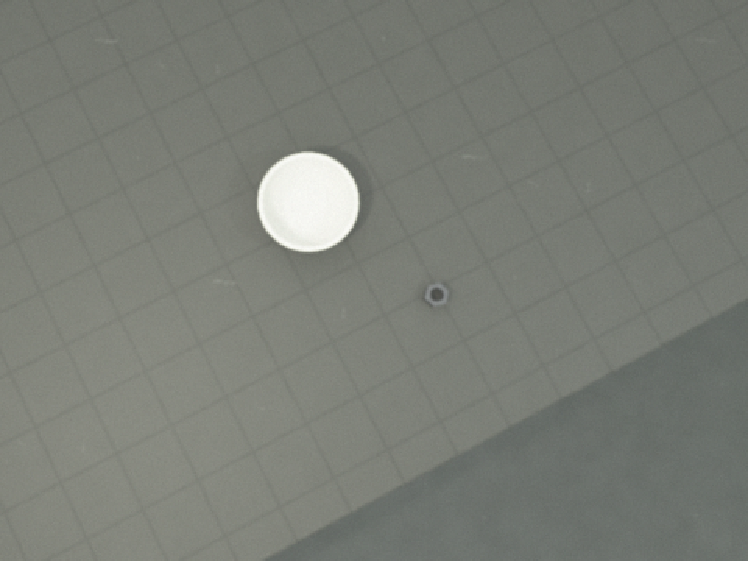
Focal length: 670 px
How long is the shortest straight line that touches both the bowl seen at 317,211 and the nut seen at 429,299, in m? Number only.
0.087

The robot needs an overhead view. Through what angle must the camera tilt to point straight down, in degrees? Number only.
9

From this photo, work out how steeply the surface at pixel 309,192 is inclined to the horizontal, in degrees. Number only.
2

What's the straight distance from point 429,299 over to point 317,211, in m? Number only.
0.129

